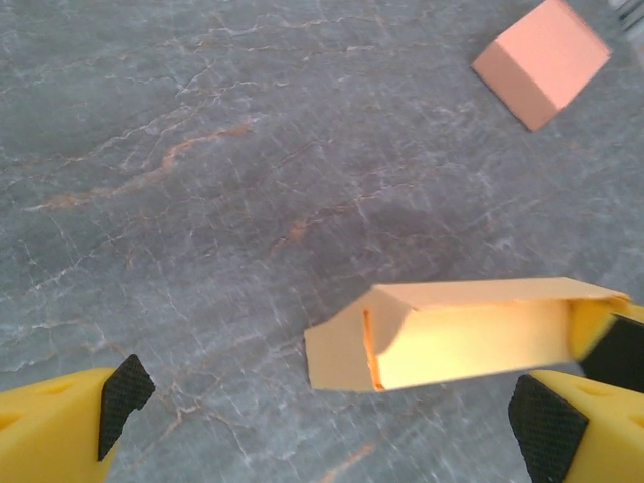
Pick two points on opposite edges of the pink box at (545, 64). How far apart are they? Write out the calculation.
True size ≈ 10.4 cm
Edge pixels: (510, 27), (576, 96)
Apparent size = √((576 − 510)² + (96 − 27)²) = 95 px
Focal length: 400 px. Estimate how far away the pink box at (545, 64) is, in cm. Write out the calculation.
Distance from the camera = focal length × true size ÷ apparent size = 400 × 10.4 ÷ 95 = 43.8 cm
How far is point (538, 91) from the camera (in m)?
0.411
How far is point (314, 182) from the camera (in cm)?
33.7
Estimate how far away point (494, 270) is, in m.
0.368
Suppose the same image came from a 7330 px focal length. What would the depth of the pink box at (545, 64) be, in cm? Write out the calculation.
Distance from the camera = focal length × true size ÷ apparent size = 7330 × 10.4 ÷ 95 = 802.4 cm
